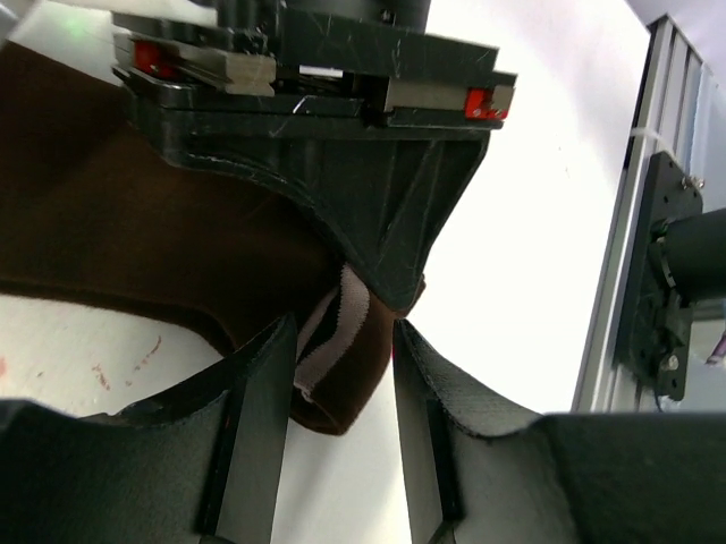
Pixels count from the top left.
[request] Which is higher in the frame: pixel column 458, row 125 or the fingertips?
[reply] pixel column 458, row 125
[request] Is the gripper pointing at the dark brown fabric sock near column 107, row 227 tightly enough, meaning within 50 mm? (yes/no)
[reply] no
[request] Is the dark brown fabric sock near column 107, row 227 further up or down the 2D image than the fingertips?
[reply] up
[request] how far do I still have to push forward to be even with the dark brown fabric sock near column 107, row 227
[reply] approximately 27 mm
